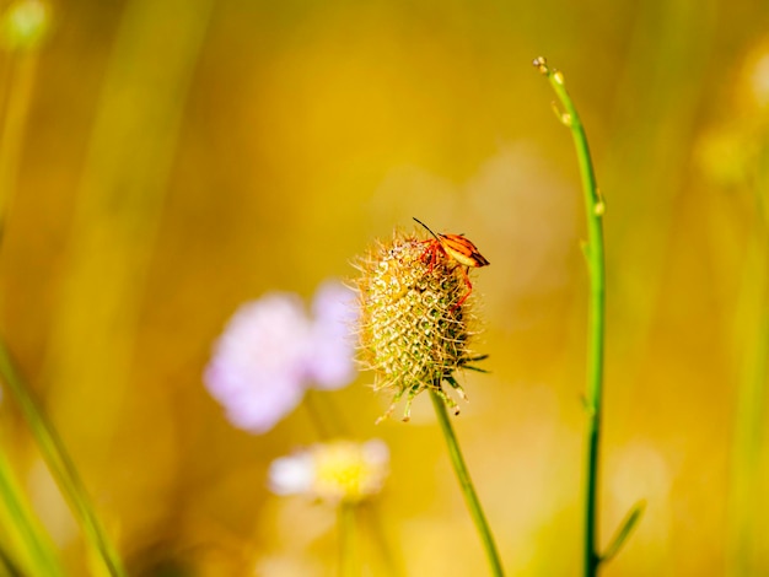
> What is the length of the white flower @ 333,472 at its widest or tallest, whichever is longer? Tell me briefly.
The overall length of the white flower @ 333,472 works out to 2.4cm.
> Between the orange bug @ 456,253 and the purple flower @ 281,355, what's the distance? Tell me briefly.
The distance separating the orange bug @ 456,253 and the purple flower @ 281,355 is roughly 9.1cm.
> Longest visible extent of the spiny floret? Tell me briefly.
Based on the photo, the length of the spiny floret is estimated at 2.6cm.
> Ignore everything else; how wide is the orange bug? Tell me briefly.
In reality, the orange bug is 0.7cm wide.
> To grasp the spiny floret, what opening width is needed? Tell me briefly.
The real width of the spiny floret is roughly 1.6cm.
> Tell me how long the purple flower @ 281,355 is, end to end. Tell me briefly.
End to end, the purple flower @ 281,355 spans about 3.5cm.
